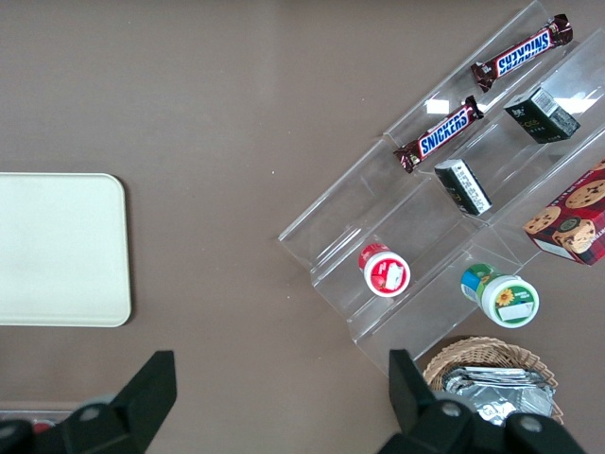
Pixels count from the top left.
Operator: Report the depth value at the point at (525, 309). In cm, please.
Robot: 37.6cm.
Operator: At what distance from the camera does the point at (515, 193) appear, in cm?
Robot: 56.9cm.
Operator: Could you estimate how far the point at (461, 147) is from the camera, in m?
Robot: 0.568m.
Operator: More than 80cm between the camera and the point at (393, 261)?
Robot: No.
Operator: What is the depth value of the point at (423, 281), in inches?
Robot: 22.2in.
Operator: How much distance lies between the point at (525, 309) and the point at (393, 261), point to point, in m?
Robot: 0.135m.
